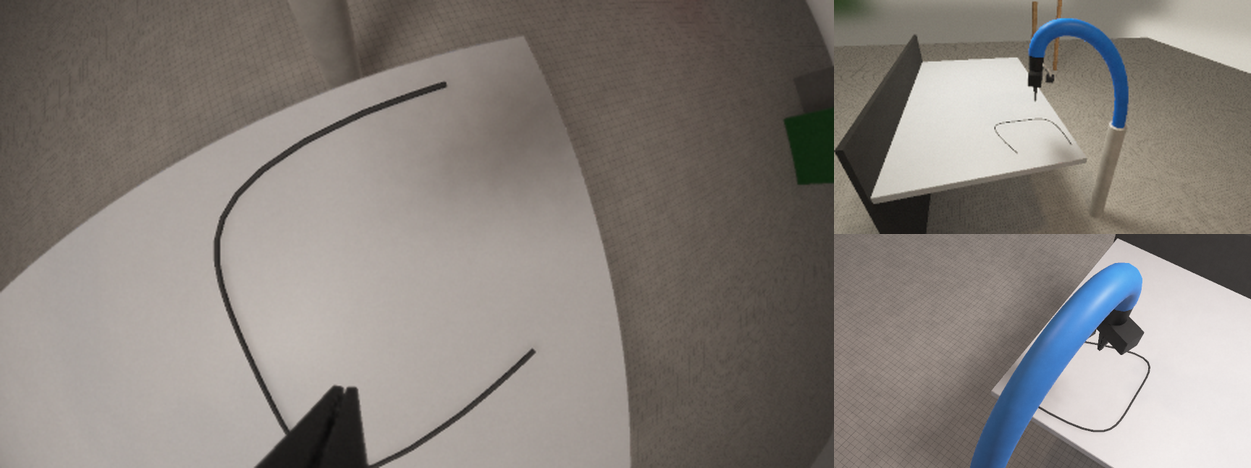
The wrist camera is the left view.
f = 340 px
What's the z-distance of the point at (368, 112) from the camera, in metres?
Along the camera's viewing axis, the point at (368, 112) is 0.266 meters out.
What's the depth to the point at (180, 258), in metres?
Along the camera's viewing axis, the point at (180, 258) is 0.263 meters out.
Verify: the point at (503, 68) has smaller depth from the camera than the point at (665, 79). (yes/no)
Yes.
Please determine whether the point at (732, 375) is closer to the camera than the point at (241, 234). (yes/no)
No.
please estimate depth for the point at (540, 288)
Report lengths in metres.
The point at (540, 288) lies at roughly 0.288 meters from the camera.
